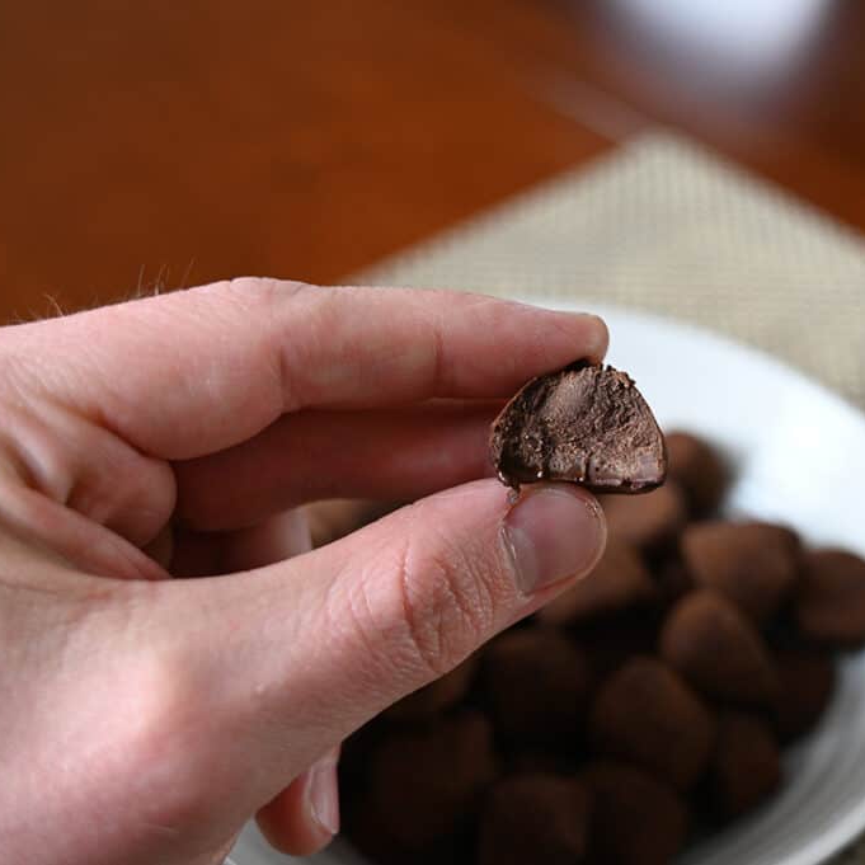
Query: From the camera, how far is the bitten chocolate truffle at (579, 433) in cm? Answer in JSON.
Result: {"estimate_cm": 25.7}
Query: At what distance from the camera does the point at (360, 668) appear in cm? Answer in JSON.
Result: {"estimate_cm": 23.3}
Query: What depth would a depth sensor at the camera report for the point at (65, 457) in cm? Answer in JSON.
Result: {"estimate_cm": 25.5}
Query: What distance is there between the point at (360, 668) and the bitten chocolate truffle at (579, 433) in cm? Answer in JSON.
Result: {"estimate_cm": 4.7}
